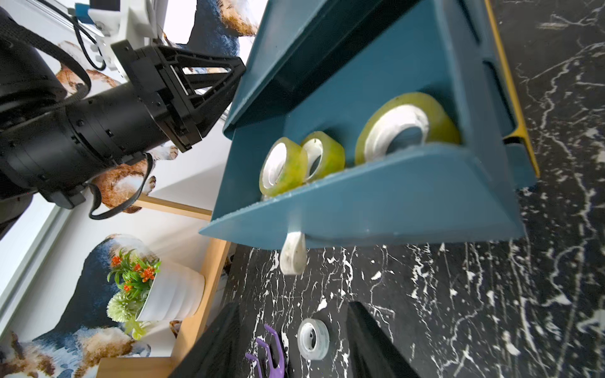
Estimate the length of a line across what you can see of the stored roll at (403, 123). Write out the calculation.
Physical size ≈ 4.4 cm
Edges: (360, 133), (447, 115)
Size in the image = √((447 - 360)² + (133 - 115)²) = 89 px
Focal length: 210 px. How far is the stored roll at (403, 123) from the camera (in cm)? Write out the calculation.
Depth = focal length × physical size / size in the image = 210 × 4.4 / 89 = 10.4 cm
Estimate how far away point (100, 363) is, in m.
0.47
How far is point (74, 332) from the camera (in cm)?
48.7
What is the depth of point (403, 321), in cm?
23.0
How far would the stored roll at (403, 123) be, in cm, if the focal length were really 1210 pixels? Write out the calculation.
Depth = focal length × physical size / size in the image = 1210 × 4.4 / 89 = 59.8 cm
